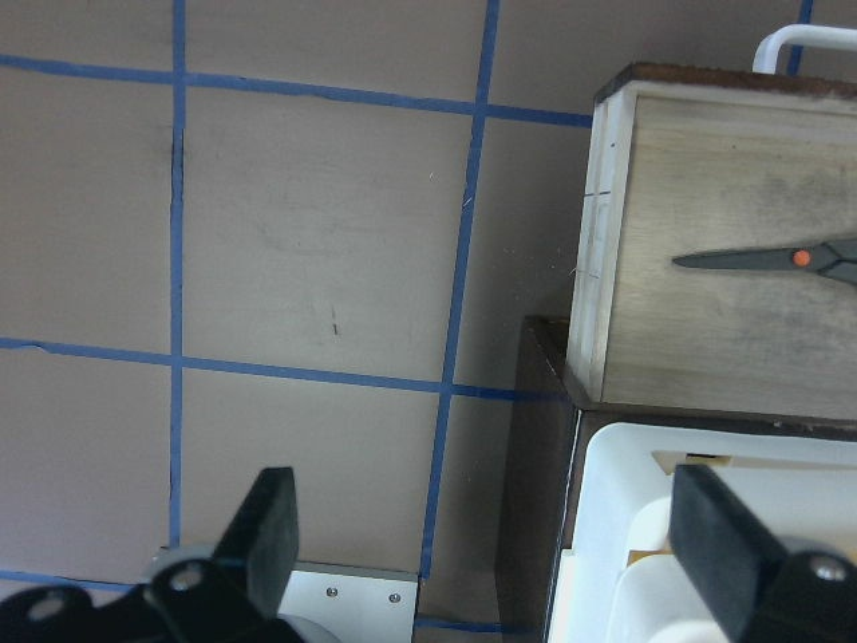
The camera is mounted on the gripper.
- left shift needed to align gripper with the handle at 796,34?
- no
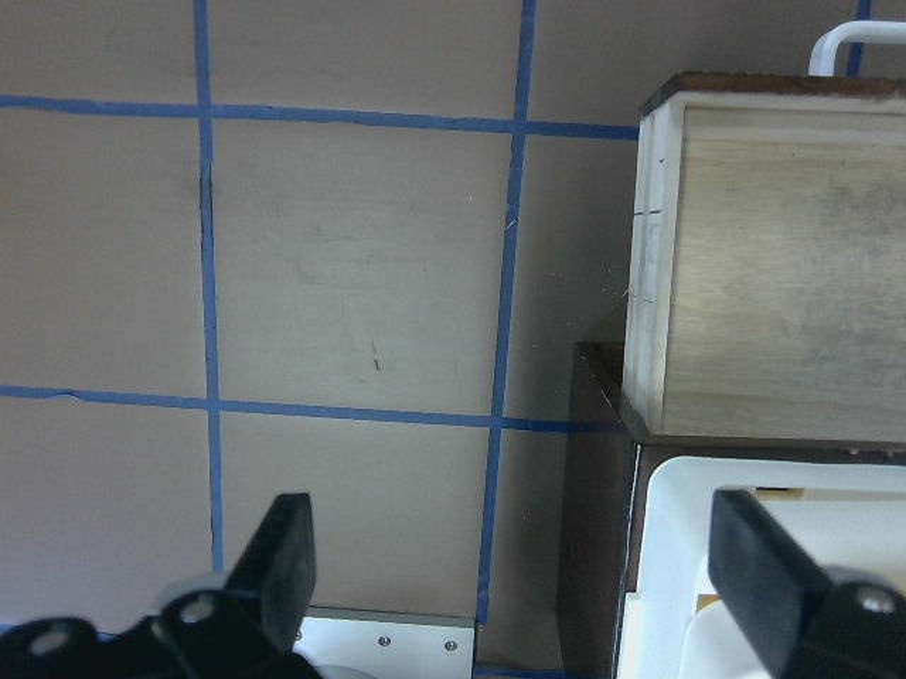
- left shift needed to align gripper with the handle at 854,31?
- no
